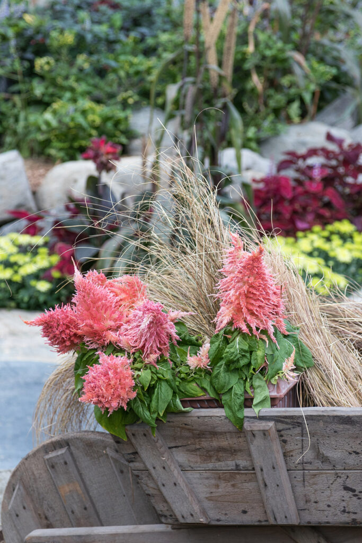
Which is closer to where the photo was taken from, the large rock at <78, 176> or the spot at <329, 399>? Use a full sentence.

Of the spot at <329, 399> and the large rock at <78, 176>, the one nearer the lens is the spot at <329, 399>.

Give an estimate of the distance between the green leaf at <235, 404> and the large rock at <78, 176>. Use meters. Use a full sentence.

Measured in 3D, the distance from the green leaf at <235, 404> to the large rock at <78, 176> is 3.0 metres.

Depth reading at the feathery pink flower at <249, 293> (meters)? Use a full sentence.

The depth of the feathery pink flower at <249, 293> is 1.6 metres.

